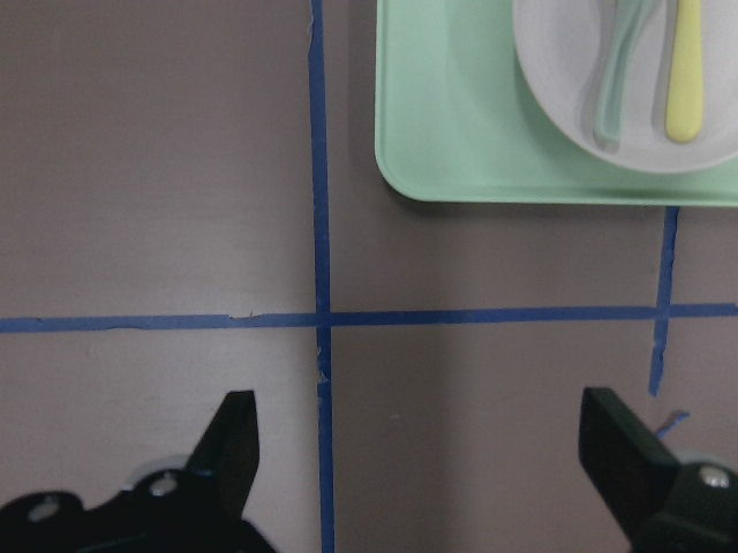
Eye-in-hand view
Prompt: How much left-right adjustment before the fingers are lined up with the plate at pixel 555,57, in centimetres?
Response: Right by 9.6 cm

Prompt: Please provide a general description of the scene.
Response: A brownish-grey surface is marked with crossing blue lines. At the upper right, a pale green tray holds a white, round dish with a light teal utensil and a yellow utensil resting on it. Two black gripper fingers are visible at the lower corners of the image.

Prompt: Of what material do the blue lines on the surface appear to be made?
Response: Adhesive tape

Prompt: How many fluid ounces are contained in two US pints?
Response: 32 US fluid ounces

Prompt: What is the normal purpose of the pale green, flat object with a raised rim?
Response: Carrying or holding items

